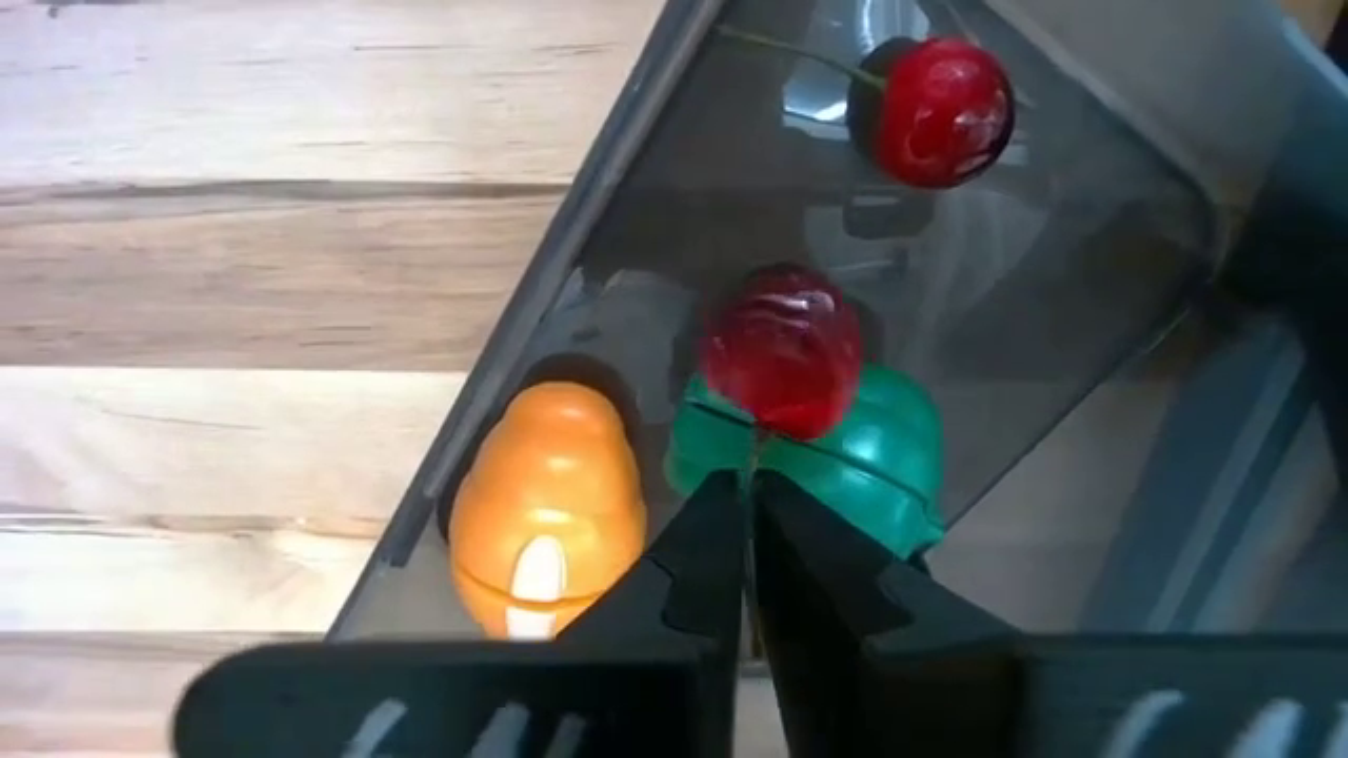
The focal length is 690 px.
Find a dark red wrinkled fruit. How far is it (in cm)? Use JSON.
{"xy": [784, 337], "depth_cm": 11.3}
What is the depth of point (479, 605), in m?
0.15
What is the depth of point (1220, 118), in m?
0.14
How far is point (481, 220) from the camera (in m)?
0.14
